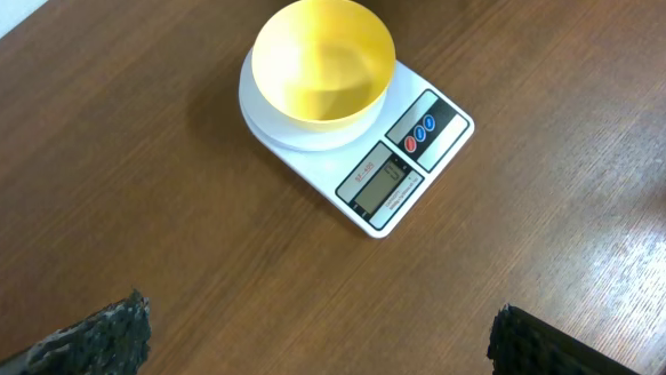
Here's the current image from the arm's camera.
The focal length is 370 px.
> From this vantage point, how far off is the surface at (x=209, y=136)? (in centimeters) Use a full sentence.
From where the picture was taken, the surface at (x=209, y=136) is about 38.5 centimeters away.
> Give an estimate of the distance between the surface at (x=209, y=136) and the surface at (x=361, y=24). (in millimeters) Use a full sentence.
The surface at (x=361, y=24) lies at a distance from the surface at (x=209, y=136) of about 187 millimeters.
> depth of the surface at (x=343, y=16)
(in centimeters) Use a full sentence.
The distance between the lens and the surface at (x=343, y=16) is 33.4 centimeters.
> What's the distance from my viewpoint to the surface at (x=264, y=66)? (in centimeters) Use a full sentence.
From where the picture was taken, the surface at (x=264, y=66) is about 32.7 centimeters away.
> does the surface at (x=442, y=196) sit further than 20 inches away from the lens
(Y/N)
N.
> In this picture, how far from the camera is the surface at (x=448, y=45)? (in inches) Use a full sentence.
From the lens, the surface at (x=448, y=45) is about 16.0 inches away.
